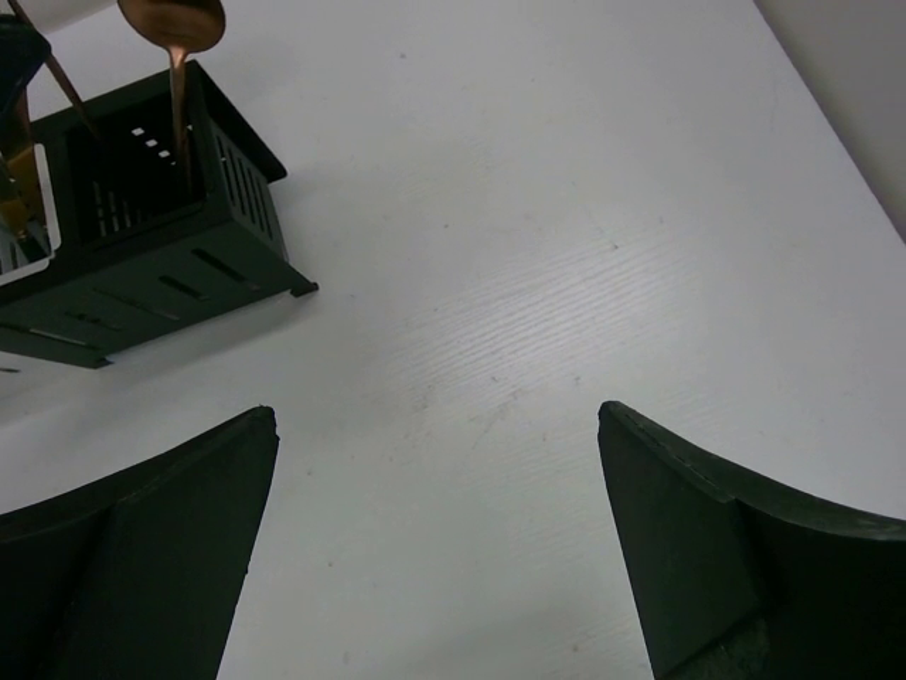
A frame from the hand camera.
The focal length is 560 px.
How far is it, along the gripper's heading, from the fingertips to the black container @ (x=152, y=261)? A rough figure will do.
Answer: 6 inches in the pointing direction.
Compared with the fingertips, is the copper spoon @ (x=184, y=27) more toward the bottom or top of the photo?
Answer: The copper spoon @ (x=184, y=27) is nearer the top of the photo than the fingertips.
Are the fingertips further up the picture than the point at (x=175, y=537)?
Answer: Yes.
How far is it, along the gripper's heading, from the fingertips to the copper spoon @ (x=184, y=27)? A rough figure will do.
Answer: 9 inches in the pointing direction.
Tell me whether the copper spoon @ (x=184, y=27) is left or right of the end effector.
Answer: Easy: left.
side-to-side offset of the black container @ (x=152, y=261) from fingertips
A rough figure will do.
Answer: Looks like 6 inches left.
